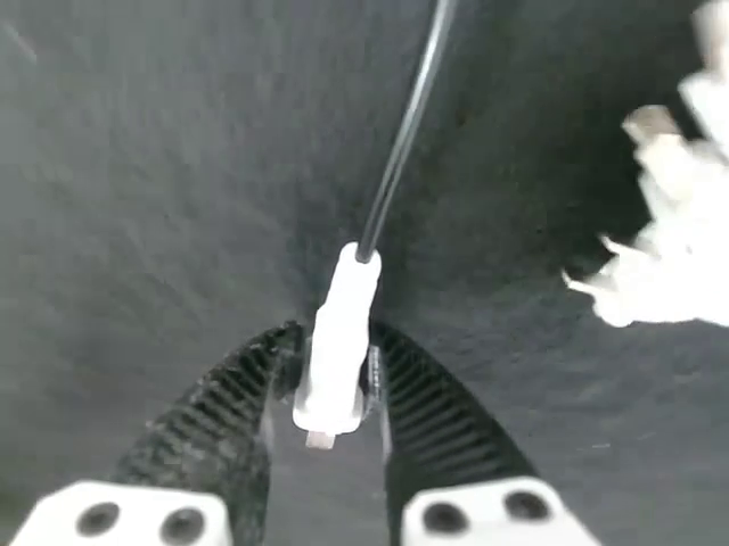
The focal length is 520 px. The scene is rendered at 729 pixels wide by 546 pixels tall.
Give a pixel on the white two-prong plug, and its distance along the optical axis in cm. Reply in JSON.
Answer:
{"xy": [343, 300], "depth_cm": 11.6}

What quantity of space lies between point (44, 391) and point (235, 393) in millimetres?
91

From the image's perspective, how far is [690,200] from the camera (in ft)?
0.331

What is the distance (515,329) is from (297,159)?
7.7cm

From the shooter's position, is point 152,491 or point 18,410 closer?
point 152,491

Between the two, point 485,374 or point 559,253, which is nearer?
point 559,253

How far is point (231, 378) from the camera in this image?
105 millimetres

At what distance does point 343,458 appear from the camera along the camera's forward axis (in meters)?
0.180

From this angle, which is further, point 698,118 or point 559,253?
point 559,253

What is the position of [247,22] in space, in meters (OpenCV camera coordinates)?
(-0.020, -0.045, 0.096)

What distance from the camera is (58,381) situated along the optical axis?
0.504 feet

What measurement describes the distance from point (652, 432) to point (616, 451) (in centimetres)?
1.3

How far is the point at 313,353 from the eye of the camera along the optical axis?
123mm

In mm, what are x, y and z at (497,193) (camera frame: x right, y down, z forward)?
(32, -16, 118)

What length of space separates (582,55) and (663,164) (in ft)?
0.086

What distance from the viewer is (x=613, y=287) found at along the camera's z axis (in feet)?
0.409

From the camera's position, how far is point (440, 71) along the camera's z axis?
102mm

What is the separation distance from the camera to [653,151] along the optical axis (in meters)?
0.100
